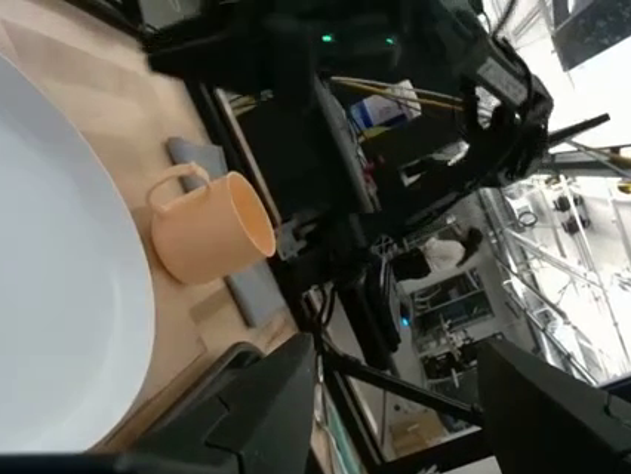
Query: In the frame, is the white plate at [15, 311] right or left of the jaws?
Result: Left
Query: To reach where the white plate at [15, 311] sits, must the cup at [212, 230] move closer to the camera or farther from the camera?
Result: Closer
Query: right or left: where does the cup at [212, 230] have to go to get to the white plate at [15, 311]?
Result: Left
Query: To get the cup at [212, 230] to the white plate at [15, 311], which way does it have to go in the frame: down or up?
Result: Down
